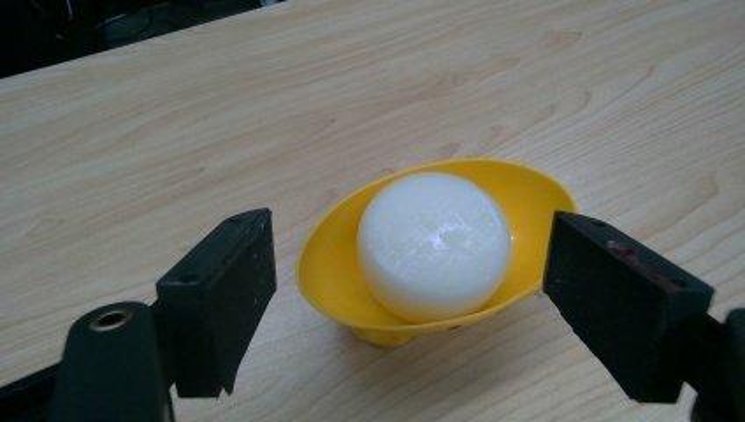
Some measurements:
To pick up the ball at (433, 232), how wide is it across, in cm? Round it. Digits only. 6
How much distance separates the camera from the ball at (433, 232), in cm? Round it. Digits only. 16
